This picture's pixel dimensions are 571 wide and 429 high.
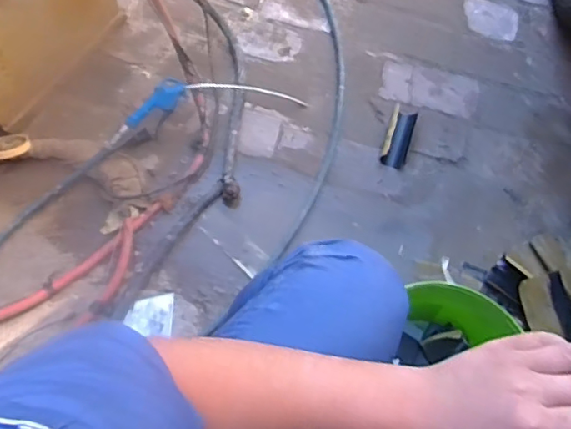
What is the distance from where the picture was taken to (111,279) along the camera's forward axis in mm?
1039

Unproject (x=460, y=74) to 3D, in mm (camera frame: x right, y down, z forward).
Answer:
(389, -310, 1216)

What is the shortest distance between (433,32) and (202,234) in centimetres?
69.3

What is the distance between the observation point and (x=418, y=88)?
1.214 meters

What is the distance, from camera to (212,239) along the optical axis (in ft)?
3.648

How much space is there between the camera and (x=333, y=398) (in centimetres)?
41.6

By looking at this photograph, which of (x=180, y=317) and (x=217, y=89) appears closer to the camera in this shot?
(x=180, y=317)

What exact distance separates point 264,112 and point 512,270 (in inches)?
24.11

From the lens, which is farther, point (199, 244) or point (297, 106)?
point (297, 106)

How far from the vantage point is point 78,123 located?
3.845ft

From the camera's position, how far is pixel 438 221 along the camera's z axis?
3.691ft

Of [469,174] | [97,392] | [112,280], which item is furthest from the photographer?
[469,174]

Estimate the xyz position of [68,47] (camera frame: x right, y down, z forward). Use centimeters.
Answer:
(-45.9, -35.4, 115.7)

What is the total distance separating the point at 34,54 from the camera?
1.085 meters

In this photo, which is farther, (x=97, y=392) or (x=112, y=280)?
(x=112, y=280)

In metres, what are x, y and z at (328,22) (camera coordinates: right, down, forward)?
(0.101, -0.447, 1.277)

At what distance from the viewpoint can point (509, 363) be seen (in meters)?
0.407

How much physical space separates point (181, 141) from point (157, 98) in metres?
0.100

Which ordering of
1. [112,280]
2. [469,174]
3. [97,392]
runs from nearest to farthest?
[97,392]
[112,280]
[469,174]

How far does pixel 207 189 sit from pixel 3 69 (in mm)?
444

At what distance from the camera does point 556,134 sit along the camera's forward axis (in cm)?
117.7

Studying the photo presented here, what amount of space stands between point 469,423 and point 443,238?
29.35 inches

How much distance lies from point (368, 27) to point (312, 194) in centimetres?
43.5
